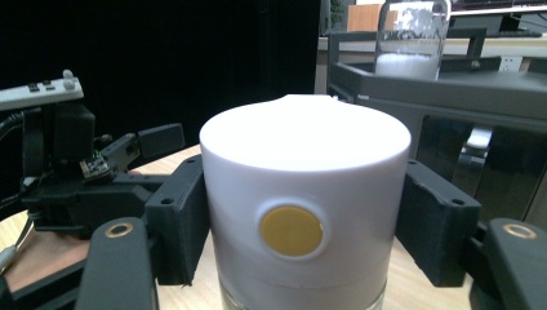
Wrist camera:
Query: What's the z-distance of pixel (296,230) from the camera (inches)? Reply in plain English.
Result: Pixel (296,230) appears at a camera distance of 2.6 in.
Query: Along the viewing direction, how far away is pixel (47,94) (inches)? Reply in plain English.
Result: Measured from the camera, pixel (47,94) is 8.3 in away.
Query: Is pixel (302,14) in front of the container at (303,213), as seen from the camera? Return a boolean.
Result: false
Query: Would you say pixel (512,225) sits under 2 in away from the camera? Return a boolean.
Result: false
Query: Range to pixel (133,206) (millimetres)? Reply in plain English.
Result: The camera is separated from pixel (133,206) by 223 mm.
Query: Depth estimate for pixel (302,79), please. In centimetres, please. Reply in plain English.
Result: In this image, the depth of pixel (302,79) is roughly 163.3 cm.
